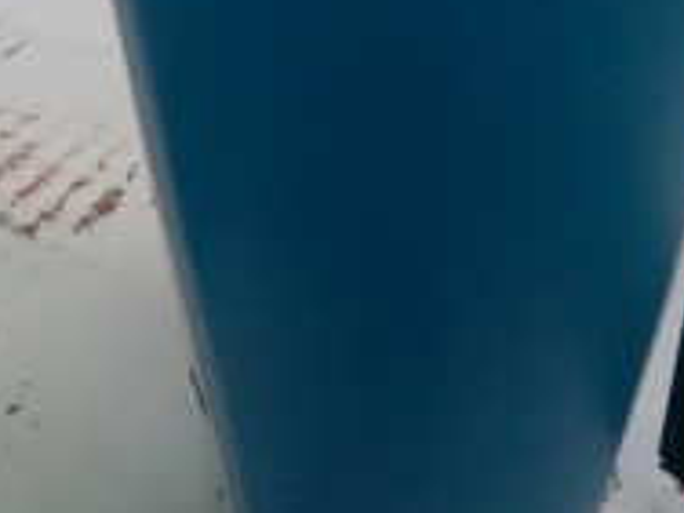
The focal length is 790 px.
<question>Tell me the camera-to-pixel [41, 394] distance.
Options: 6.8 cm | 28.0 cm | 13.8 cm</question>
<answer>13.8 cm</answer>
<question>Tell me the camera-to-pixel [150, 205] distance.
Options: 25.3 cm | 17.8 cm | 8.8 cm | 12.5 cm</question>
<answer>17.8 cm</answer>
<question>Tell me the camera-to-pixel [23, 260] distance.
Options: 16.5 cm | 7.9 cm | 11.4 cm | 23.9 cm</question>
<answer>16.5 cm</answer>
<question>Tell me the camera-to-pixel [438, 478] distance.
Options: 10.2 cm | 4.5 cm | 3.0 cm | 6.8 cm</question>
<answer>6.8 cm</answer>
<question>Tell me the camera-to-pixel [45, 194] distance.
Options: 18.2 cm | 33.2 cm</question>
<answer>18.2 cm</answer>
